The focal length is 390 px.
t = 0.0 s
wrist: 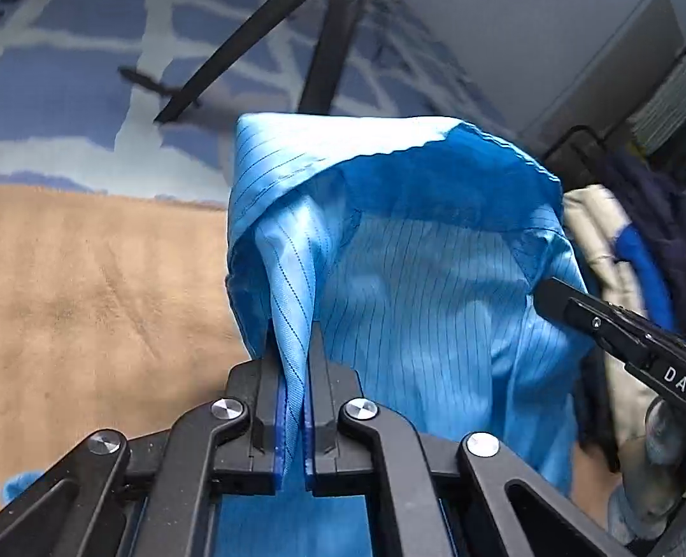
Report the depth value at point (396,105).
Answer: It's about 45.1 centimetres away.
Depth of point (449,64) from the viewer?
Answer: Looks like 75.0 centimetres.
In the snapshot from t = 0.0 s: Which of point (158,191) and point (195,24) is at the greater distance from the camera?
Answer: Point (195,24) is more distant.
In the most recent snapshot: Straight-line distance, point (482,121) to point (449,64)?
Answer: Roughly 23.0 centimetres in a straight line.
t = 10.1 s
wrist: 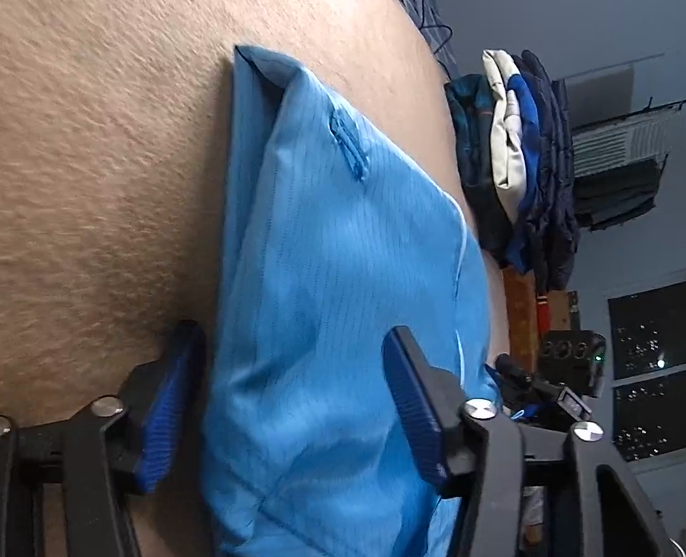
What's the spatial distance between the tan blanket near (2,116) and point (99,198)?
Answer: About 3.4 centimetres.
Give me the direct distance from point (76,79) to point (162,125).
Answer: It comes to 3.2 centimetres.
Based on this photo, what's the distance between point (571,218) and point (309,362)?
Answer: Around 44.2 centimetres, point to point.
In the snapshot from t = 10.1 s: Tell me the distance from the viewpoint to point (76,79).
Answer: 7.9 centimetres or so.
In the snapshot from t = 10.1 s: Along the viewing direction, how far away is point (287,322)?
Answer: Around 11.1 centimetres.
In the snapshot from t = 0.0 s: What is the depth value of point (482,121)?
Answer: Its depth is about 62.0 centimetres.
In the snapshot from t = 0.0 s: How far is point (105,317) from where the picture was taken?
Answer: Looks like 14.1 centimetres.
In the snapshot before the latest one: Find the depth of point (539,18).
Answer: Maybe 132.2 centimetres.
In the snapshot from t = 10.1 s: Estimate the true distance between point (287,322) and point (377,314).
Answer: Just about 5.1 centimetres.
